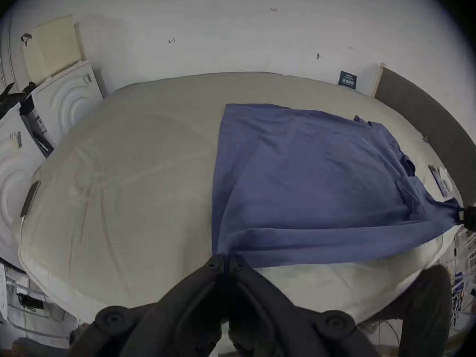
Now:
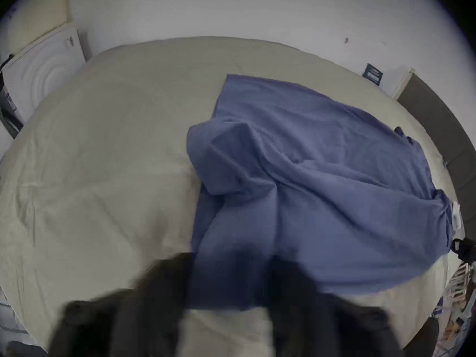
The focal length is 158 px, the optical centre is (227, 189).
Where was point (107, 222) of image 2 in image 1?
[170, 178]
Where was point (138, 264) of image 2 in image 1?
[191, 192]
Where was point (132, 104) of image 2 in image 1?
[170, 125]
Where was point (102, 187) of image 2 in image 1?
[163, 164]
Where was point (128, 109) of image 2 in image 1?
[168, 128]
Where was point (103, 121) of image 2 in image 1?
[151, 135]
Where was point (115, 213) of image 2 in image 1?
[175, 173]
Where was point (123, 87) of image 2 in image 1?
[156, 115]
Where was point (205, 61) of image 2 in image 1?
[209, 95]
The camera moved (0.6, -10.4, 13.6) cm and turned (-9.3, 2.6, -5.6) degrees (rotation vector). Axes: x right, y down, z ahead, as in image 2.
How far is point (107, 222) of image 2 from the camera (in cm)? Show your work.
Same point in image 1: (170, 178)
Lens distortion: too large to triangulate
Estimated depth ≈ 12.2 cm
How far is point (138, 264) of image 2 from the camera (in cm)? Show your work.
Same point in image 1: (191, 192)
Lens distortion: too large to triangulate
Estimated depth ≈ 10.9 cm
